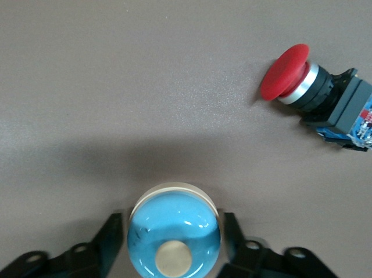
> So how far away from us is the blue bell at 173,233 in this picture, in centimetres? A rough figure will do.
around 12 cm
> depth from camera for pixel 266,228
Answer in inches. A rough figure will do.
around 6 in
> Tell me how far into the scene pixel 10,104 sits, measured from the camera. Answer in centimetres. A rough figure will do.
around 15 cm
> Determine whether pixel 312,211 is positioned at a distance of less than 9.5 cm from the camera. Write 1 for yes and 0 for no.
0
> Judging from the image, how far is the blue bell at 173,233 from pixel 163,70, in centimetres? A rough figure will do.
around 10 cm
